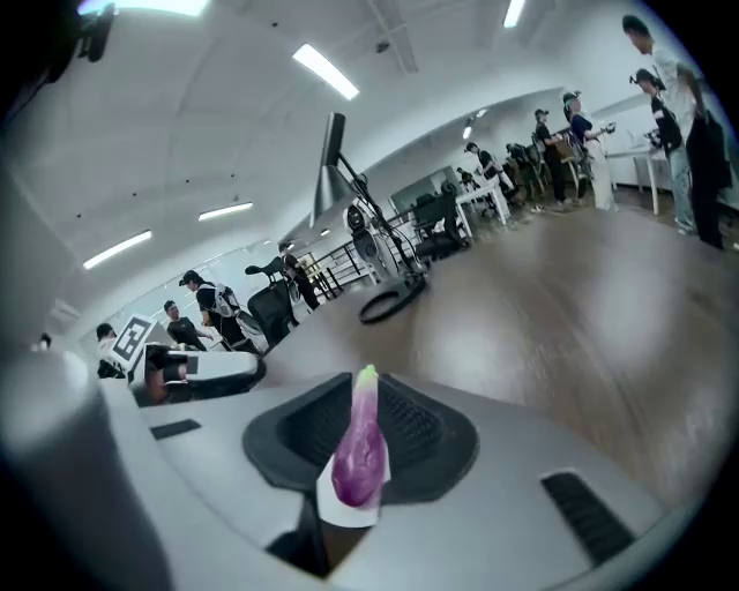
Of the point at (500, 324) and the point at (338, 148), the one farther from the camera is the point at (338, 148).
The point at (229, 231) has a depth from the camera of 369.2 centimeters.
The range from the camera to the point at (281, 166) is 326.9 centimeters.
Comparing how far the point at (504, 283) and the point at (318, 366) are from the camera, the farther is the point at (318, 366).
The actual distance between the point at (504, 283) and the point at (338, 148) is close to 49.3 centimeters.
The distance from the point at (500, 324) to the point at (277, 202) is 517.4 centimeters.
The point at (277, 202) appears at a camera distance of 400.1 centimeters.
